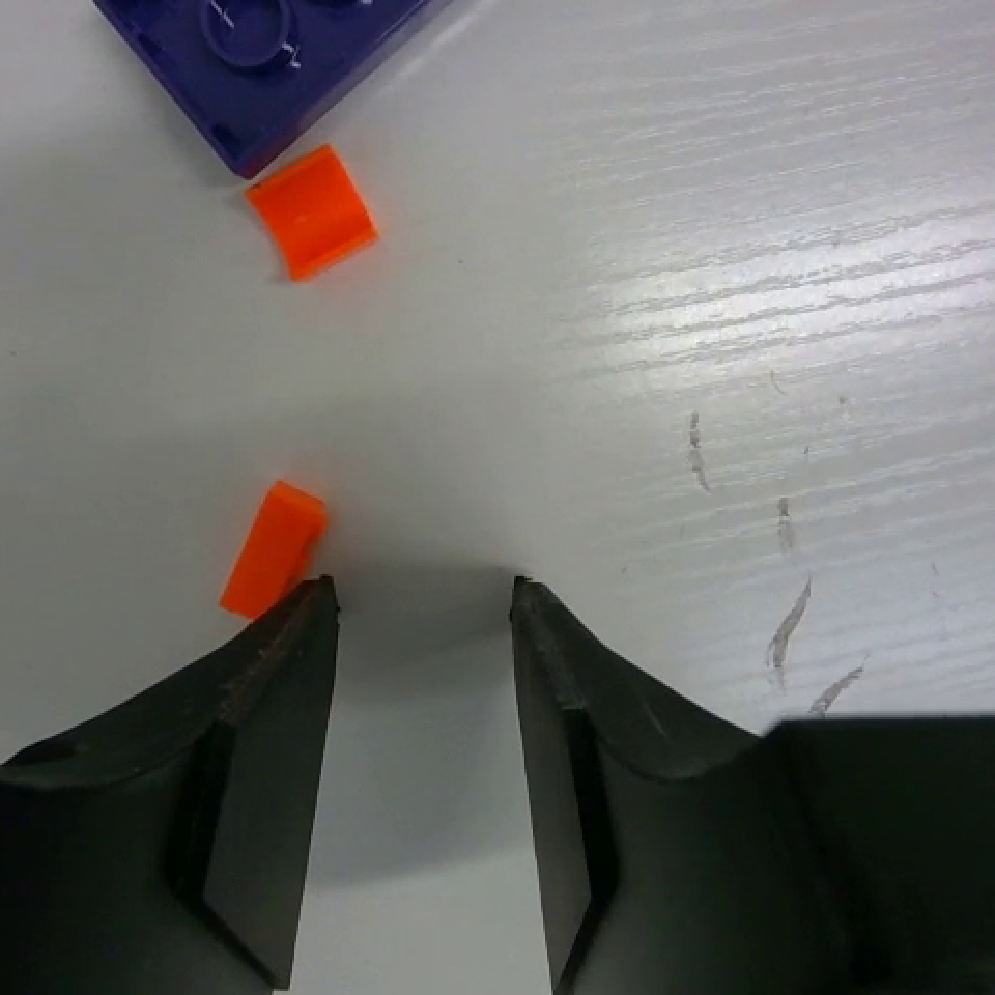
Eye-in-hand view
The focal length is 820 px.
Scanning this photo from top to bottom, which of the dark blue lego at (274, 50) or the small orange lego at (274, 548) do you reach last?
The small orange lego.
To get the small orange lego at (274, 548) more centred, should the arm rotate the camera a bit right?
No.
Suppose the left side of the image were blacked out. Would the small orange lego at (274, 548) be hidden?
Yes.
